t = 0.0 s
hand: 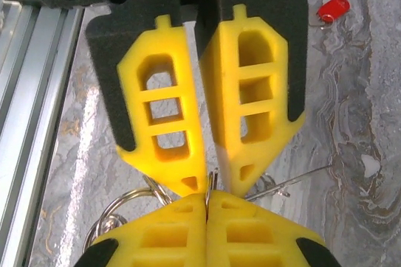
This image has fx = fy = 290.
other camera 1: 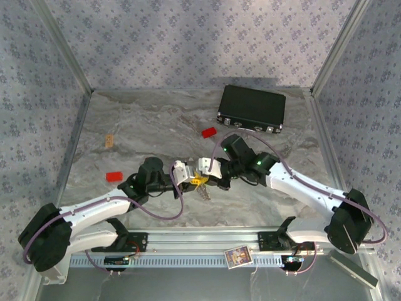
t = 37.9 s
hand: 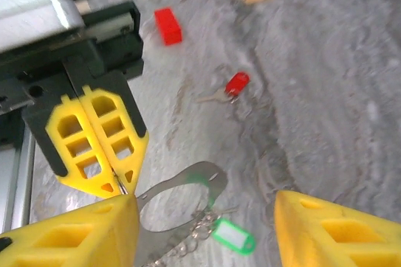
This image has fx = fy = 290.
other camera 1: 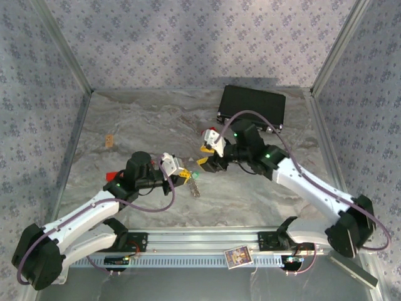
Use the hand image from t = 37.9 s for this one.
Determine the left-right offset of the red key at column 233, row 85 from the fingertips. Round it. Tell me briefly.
My estimate is 4 cm right.
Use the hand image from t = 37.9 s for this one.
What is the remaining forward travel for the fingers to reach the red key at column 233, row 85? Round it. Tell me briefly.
Roughly 31 cm.
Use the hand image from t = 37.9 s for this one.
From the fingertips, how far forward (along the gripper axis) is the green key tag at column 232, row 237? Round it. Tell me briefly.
Around 14 cm forward.
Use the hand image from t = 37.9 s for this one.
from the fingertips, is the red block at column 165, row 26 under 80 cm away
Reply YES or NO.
YES
